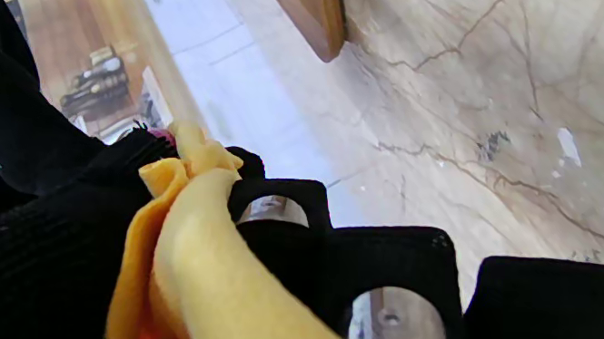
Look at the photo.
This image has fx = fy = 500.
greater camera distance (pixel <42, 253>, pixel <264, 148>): pixel <264, 148>
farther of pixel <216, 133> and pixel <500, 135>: pixel <216, 133>
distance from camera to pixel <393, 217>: 17.0 inches
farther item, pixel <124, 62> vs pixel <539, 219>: pixel <124, 62>
